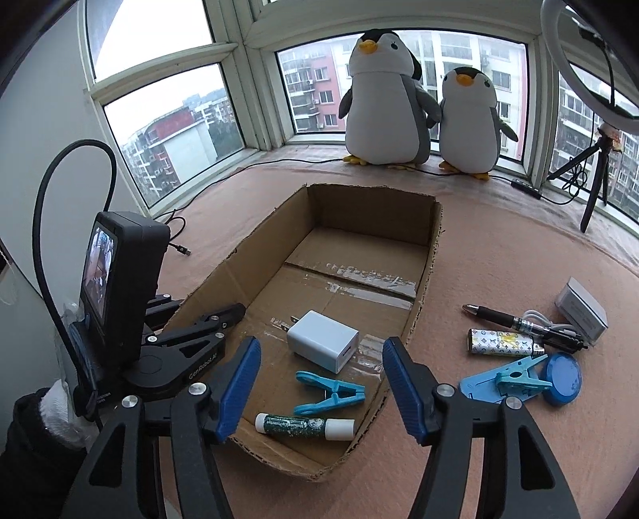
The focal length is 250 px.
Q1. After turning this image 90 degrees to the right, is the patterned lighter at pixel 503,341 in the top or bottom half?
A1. bottom

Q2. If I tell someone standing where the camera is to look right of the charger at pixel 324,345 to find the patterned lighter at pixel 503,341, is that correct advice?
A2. yes

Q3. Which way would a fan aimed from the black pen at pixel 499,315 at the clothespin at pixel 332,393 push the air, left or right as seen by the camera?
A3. left

